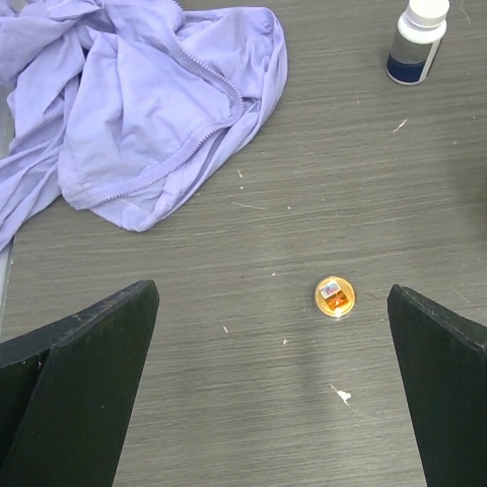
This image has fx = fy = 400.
> Tell me the sideways distance I'd have to cover to line up with the small gold bottle cap near (334,291). (Unit: inches) Format: JSON Use signs: + is left.
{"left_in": -2.1}
> Would lining up on the white-capped bottle near (422,22) mean heading right? Format: JSON
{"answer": true}
> Quick check: fingertips to the white-capped bottle near (422,22), along the approach axis, how far? (Unit: inches) Format: JSON
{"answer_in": 13.1}
> How far is the small gold bottle cap near (334,291) in front of your fingers, counting only the direction they point? (Unit: inches) Format: JSON
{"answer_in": 4.6}
